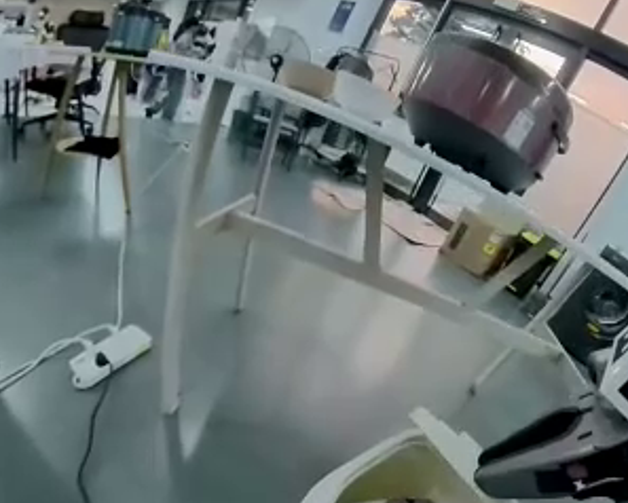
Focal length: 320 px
Which is farther out, the bin at (x=375, y=476) or the surface at (x=590, y=449)? Don't guess: give "missing" if it isn't shown.

the bin at (x=375, y=476)

Compute the depth of the surface at (x=536, y=102) in camera coordinates.

45.2 centimeters

